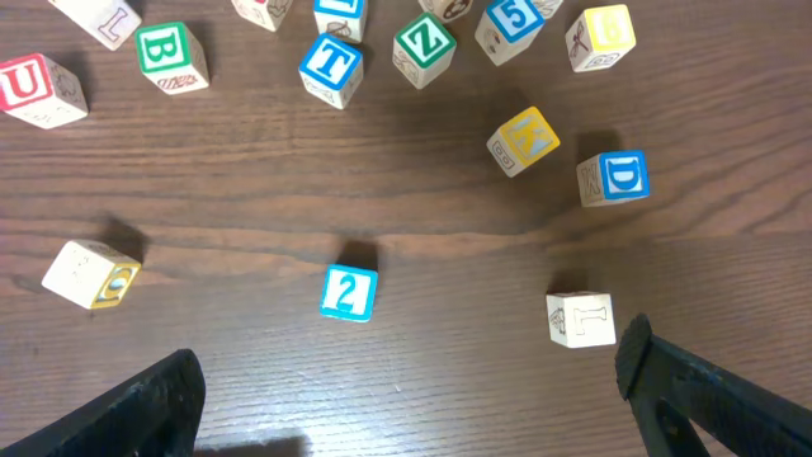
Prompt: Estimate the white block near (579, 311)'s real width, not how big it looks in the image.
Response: It measures about 37 millimeters.

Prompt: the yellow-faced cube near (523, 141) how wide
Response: About 38 millimeters across.

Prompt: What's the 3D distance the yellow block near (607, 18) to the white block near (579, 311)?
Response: Close to 194 millimeters.

